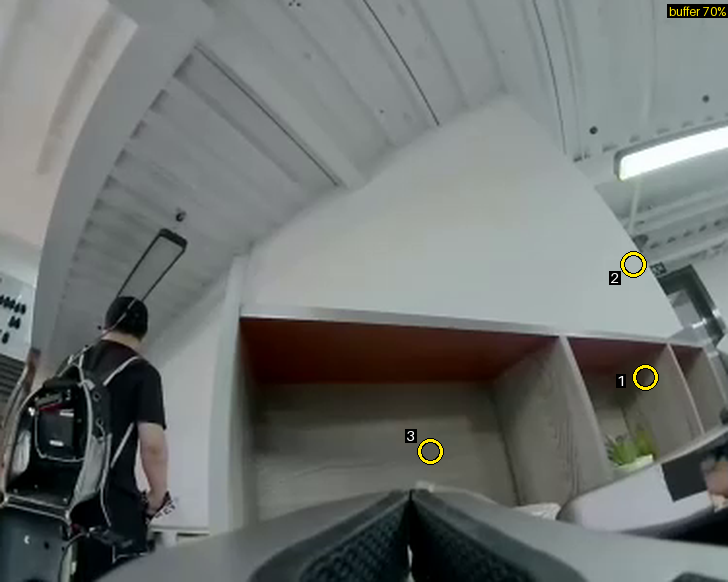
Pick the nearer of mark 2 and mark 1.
mark 1
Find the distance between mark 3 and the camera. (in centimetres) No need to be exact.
about 29 cm
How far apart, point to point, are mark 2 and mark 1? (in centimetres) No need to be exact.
about 50 cm
